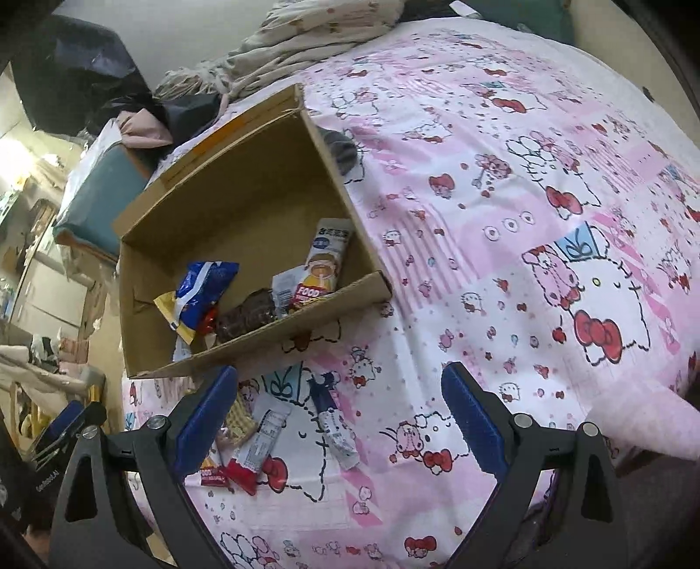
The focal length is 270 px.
The distance between the lens and pixel x=282, y=198 is 12.4 inches.
Pixel x=389, y=336 is at a depth of 9.1 inches.
Pixel x=282, y=198 and pixel x=389, y=336 are 8.2 inches apart.
Seen from the camera, pixel x=272, y=397 lies at a depth of 9.8 inches.
The distance from the camera to pixel x=554, y=334 comes out to 6.5 inches.
Going straight from pixel x=513, y=305 to pixel x=427, y=374 covers 3.7 inches.
Seen from the camera, pixel x=427, y=374 lies at a depth of 8.0 inches.
As the crow flies, pixel x=272, y=397 to pixel x=404, y=325 is 5.8 inches.
